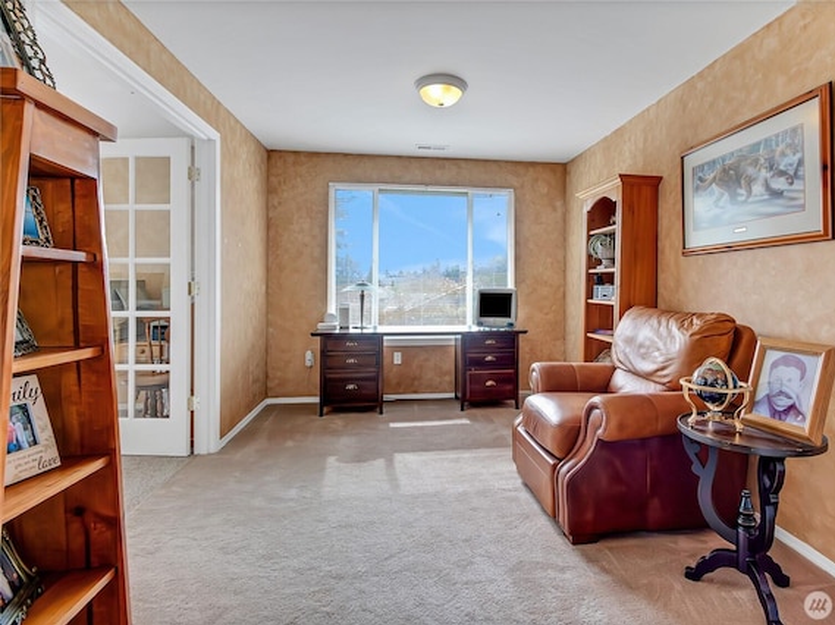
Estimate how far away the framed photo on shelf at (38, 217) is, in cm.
115.1
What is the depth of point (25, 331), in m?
1.136
